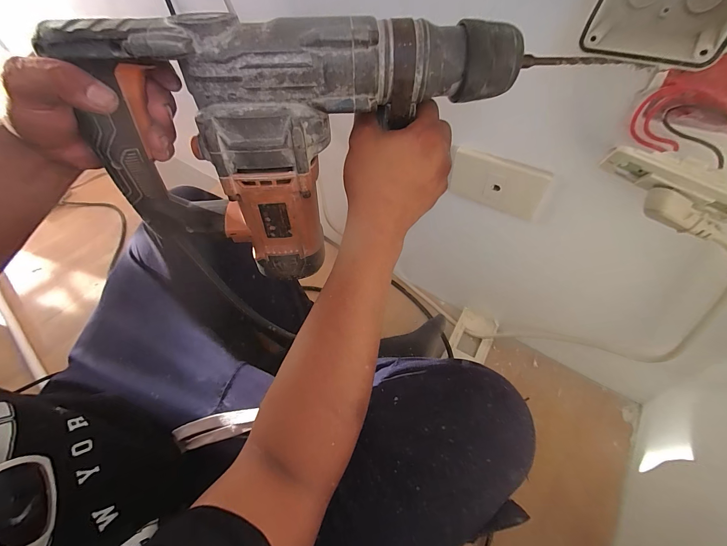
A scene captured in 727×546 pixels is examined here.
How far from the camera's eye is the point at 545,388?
21.48 inches

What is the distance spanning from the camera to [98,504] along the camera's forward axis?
0.254 meters

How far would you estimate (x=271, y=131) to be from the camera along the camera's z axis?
0.243m

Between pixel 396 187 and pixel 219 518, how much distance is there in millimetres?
259

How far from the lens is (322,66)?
220 millimetres

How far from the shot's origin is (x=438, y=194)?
289mm

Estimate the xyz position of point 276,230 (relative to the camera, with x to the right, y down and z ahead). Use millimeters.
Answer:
(-87, -43, 309)

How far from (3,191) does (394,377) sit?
0.408m

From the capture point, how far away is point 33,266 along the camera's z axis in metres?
0.854

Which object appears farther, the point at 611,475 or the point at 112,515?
the point at 611,475

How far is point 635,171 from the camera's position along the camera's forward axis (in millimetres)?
277

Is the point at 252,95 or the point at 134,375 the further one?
the point at 134,375

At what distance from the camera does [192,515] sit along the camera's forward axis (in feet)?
0.637

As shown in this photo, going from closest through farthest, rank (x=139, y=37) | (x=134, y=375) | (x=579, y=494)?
(x=139, y=37)
(x=134, y=375)
(x=579, y=494)

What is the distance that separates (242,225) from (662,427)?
0.616 meters

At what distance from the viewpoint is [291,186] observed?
10.84 inches

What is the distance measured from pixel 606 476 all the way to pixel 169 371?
0.643m

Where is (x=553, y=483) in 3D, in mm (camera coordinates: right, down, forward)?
(292, 325, 477)

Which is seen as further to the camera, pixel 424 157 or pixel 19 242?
pixel 19 242

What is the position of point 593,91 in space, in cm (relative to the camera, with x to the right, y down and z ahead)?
(22.8, -18.0, 30.5)

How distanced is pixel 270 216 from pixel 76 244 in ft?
3.253

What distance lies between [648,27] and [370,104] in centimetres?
22.3

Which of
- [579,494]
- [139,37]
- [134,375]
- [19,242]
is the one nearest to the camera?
[139,37]
